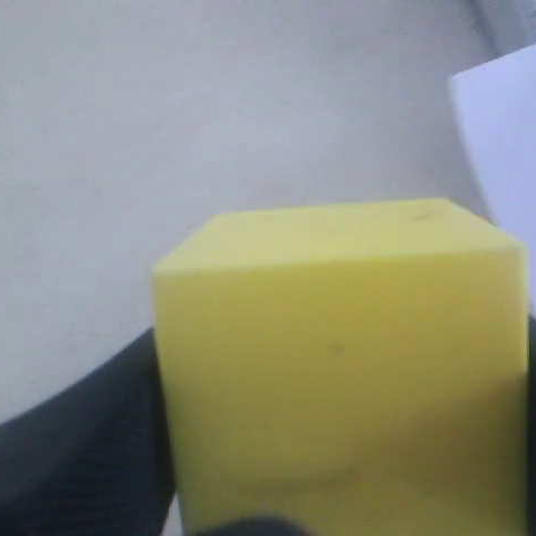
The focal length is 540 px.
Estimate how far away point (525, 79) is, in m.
0.242
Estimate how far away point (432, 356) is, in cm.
9.4
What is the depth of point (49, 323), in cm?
25.3
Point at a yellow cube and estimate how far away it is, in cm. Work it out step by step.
Position in the image: (341, 343)
Edges: (160, 367), (526, 367)
Span in the image = 526 - 160 = 366 px
Real span: about 6.5 cm
Depth = focal length * real span / span in the image = 540 * 6.5 / 366 = 9.6 cm
